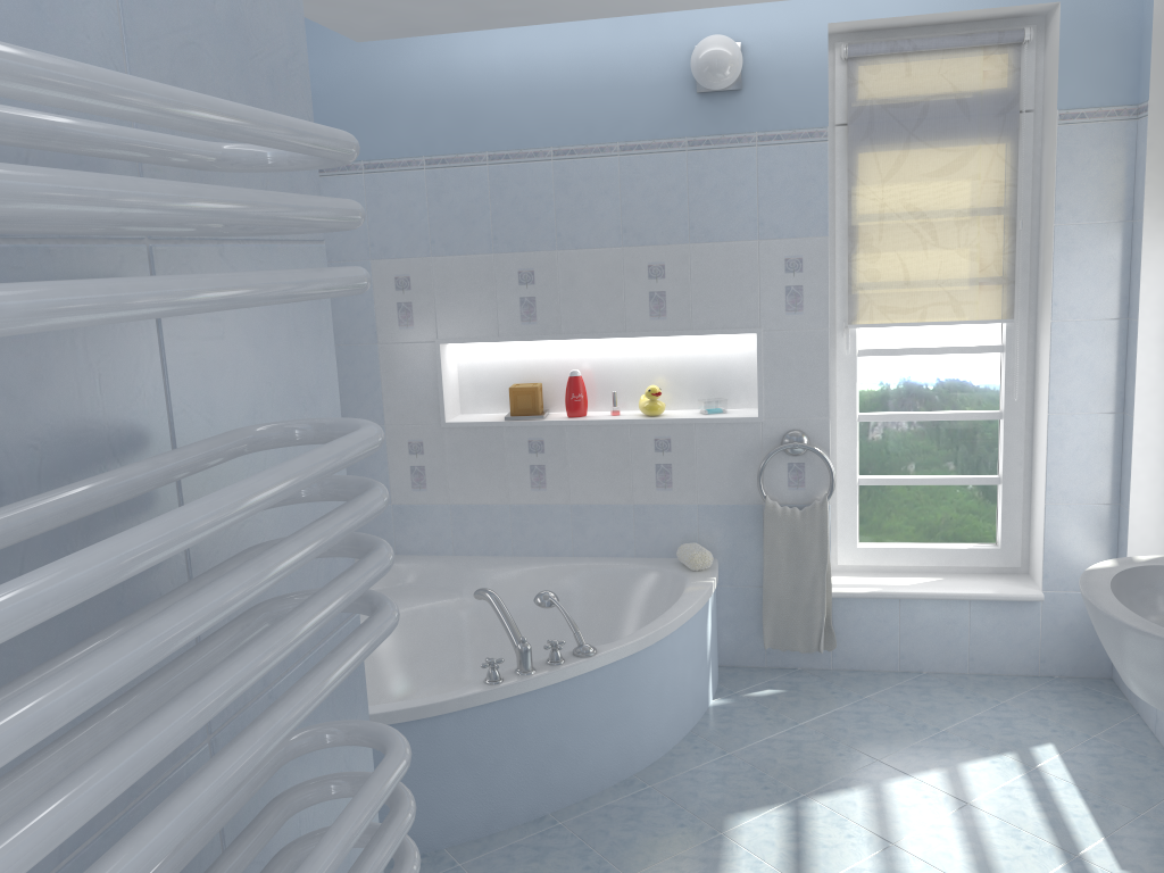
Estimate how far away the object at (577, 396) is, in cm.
402.2
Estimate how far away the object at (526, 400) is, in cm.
408.6
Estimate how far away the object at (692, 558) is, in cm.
386.5
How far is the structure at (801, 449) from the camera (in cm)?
380.7
